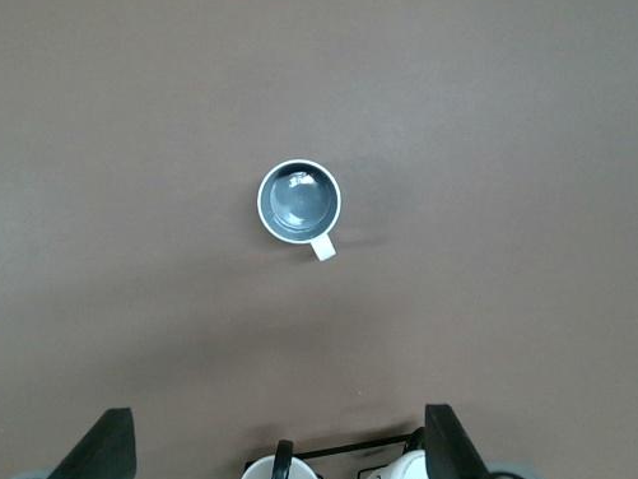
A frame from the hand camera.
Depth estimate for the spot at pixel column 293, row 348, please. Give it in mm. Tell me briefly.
Roughly 592 mm from the viewpoint.

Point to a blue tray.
This photo doesn't show any blue tray.

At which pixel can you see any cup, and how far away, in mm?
column 299, row 201, 565 mm

